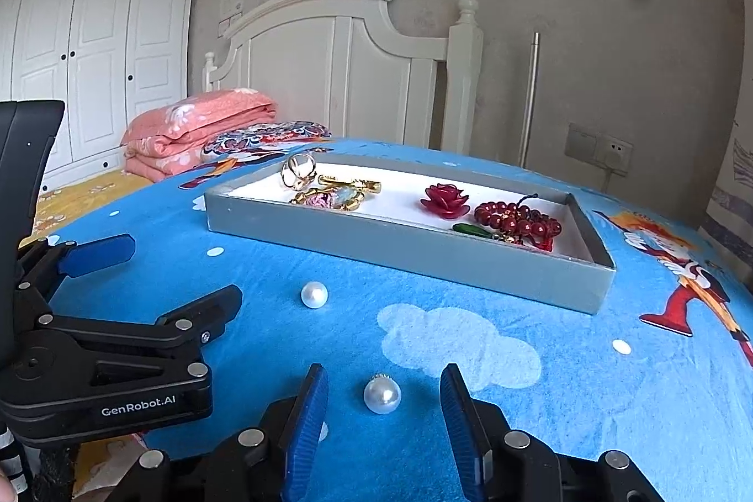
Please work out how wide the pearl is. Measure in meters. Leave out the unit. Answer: 0.015
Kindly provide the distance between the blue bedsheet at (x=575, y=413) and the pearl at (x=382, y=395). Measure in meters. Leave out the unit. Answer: 0.084
